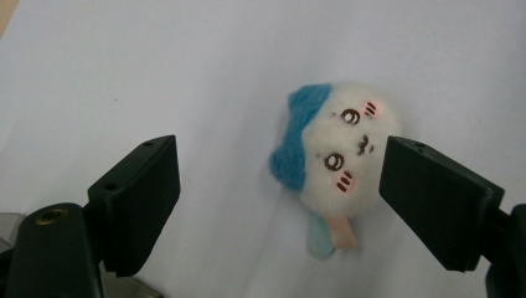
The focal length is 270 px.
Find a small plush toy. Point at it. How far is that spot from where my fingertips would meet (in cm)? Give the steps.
Where the fingertips would meet: pixel (287, 153), depth ≈ 11.2 cm
Small plush toy: pixel (325, 160), depth ≈ 11.4 cm
Forward = object depth - fingertip depth = 11.4 - 11.2 = 0.2 cm
Right of the fingertips ≈ 1.7 cm
Down from the fingertips ≈ 0.3 cm
Straight-line distance = √(forward² + right² + down²) = √(0.2² + 1.7² + 0.3²) = 1.7 cm
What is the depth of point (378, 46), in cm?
15.5
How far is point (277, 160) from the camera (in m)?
0.13
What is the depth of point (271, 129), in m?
0.16
